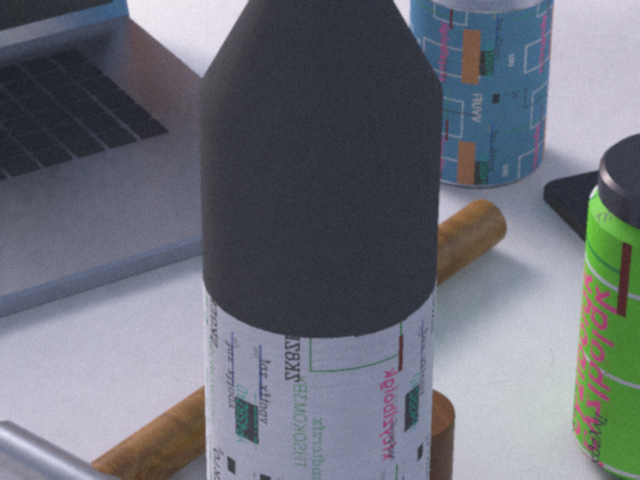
Estimate how far from the lens the spot at pixel 313,233 is.
32.8 inches
Looking at this photo, what's the depth of the spot at pixel 395,471?
35.6 inches
Work out whether the spot at pixel 194,211 or the spot at pixel 598,464 is the more distant one.
the spot at pixel 194,211
How far into the scene is the spot at pixel 201,390, counting from the camera?
41.4 inches
Estimate the distance from the camera to the spot at pixel 201,118.
33.3 inches
Depth estimate for the spot at pixel 8,277, please.
45.4 inches
